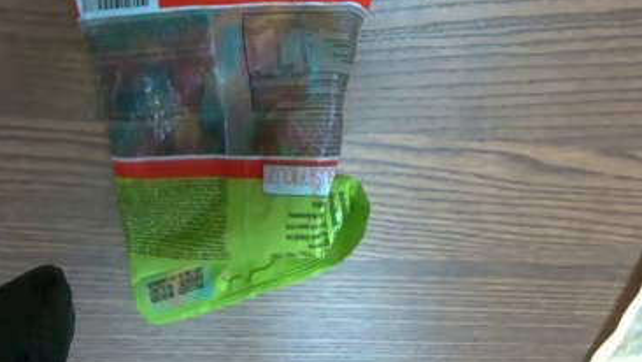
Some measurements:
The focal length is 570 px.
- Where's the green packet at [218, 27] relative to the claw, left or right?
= left
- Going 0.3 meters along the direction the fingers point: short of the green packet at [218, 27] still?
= No.
